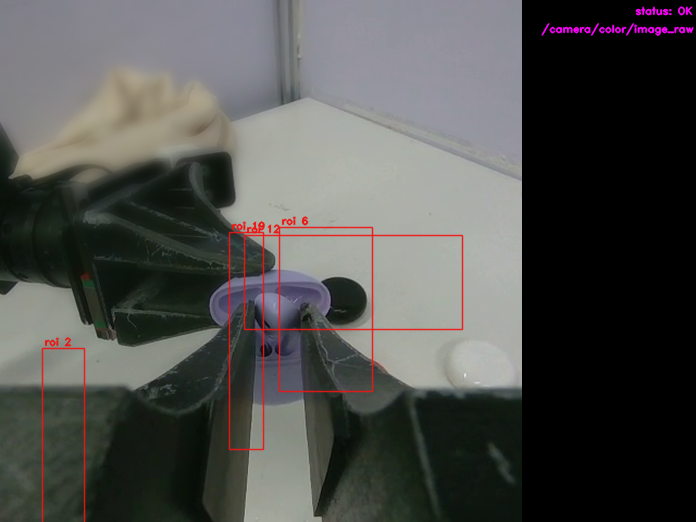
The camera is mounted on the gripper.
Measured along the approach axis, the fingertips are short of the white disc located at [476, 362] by 5.7 centimeters.
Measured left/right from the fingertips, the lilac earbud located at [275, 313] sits 0.1 centimeters to the left.
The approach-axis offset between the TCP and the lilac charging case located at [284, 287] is 1.6 centimeters.
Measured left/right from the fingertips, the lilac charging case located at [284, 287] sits 0.2 centimeters to the right.
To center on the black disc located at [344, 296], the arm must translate right.
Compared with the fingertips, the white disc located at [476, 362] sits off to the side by 14.4 centimeters to the right.
